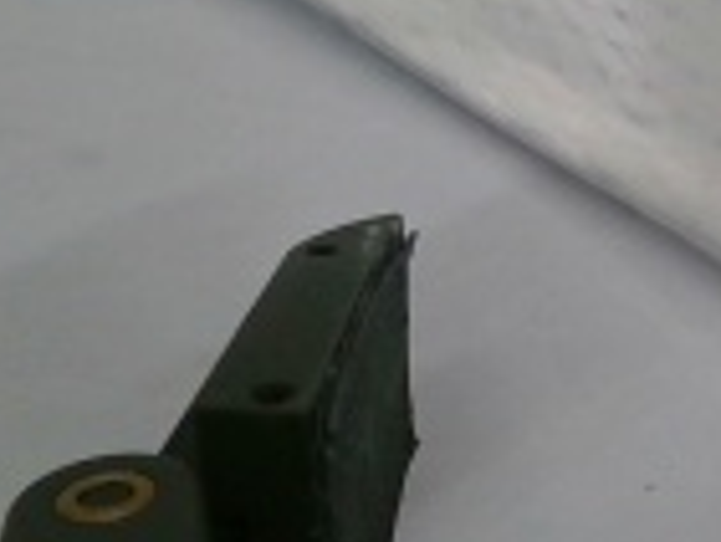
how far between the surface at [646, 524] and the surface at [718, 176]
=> 55 mm.
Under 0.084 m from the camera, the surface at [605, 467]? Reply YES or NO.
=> NO.
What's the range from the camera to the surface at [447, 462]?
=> 135 mm.
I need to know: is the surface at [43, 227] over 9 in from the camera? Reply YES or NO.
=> NO.
